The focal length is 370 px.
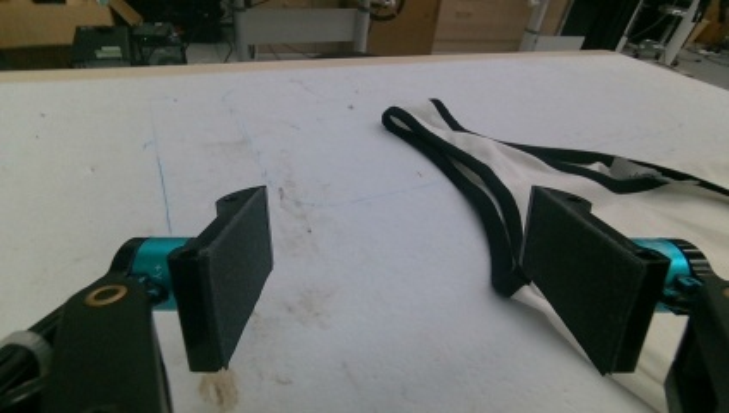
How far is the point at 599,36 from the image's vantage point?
1266mm

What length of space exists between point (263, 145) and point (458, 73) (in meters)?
0.261

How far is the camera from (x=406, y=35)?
2220 millimetres

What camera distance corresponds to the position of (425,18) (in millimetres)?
2205

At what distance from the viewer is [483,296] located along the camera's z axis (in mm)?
165

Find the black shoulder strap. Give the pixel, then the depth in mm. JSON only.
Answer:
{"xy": [482, 183], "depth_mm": 229}

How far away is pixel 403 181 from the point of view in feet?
0.756

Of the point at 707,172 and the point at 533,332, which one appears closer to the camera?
the point at 533,332

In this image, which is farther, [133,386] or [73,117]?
[73,117]

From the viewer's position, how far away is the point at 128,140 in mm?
230

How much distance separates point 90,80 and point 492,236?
31.8 cm

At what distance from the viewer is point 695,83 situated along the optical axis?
0.498 m

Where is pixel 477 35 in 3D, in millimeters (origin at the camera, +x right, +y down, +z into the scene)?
(701, -1069, 2319)

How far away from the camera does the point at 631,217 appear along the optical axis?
0.746 feet

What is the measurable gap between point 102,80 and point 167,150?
127 millimetres

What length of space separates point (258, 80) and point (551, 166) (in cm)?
24.8

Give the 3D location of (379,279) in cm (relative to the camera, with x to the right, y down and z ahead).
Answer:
(0.6, 3.2, 16.7)
